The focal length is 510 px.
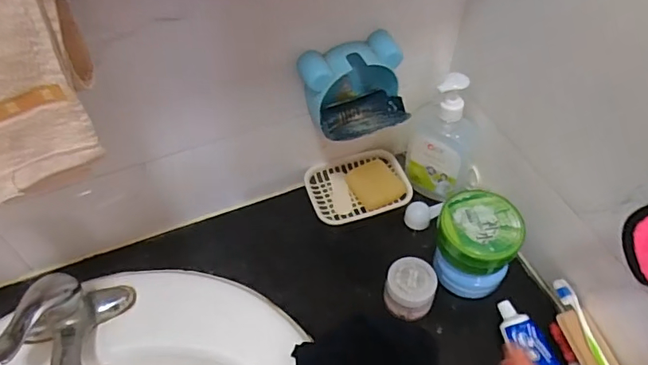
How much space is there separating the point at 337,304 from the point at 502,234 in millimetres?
212

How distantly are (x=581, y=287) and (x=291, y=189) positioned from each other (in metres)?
0.398

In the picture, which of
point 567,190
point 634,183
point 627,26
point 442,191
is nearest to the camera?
point 627,26

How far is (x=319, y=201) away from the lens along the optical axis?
69.6cm

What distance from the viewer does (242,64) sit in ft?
2.139

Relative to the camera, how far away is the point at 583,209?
0.536m

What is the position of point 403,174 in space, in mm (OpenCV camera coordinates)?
(113, -11, 720)

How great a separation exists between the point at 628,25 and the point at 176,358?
0.594 metres

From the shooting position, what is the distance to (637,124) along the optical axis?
1.461 ft

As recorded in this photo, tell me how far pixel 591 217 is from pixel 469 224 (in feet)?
0.405

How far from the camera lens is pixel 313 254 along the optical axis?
677mm

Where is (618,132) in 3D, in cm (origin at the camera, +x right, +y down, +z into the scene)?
(27.2, -4.6, 46.7)

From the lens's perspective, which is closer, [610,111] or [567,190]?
[610,111]

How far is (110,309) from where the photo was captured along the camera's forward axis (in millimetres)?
601

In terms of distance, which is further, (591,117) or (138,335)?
(138,335)

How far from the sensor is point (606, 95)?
467 mm

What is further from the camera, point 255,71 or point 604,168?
point 255,71

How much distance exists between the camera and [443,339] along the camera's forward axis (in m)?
0.737

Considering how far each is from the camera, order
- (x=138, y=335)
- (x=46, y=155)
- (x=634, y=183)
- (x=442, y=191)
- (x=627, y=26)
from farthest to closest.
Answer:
(x=442, y=191), (x=138, y=335), (x=634, y=183), (x=627, y=26), (x=46, y=155)

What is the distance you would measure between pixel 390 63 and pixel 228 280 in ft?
1.098

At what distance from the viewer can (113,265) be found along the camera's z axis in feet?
2.267

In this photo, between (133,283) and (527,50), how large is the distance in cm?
53.0

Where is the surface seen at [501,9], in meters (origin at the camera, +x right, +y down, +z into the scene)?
(0.193, -0.189, 0.552)
